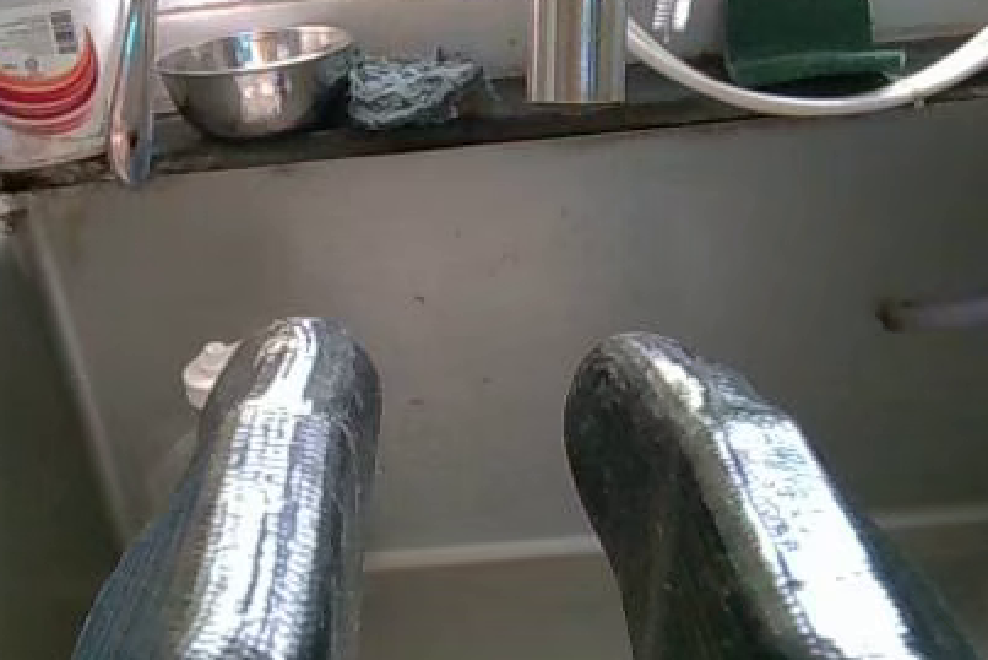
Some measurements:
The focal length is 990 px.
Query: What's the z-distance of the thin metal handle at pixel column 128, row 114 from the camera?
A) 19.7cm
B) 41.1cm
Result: B
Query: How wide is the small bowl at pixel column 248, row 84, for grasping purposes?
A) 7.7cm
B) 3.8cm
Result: A
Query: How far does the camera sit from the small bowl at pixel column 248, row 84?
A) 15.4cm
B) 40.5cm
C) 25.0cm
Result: B
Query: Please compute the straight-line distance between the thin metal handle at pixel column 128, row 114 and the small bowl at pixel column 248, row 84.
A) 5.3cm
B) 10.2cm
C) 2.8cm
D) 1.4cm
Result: A
